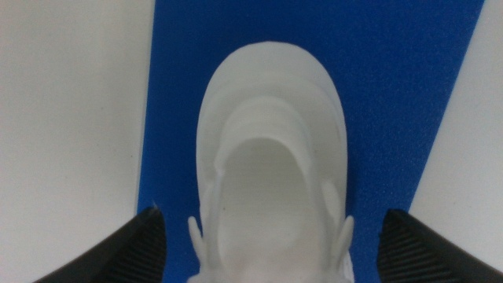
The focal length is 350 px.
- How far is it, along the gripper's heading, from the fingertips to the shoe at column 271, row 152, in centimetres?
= 2.9
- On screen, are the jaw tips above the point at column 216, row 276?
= yes
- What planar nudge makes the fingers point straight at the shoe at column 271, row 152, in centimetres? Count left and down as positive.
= [-0.1, -1.8]
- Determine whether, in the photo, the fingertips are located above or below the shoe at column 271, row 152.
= below
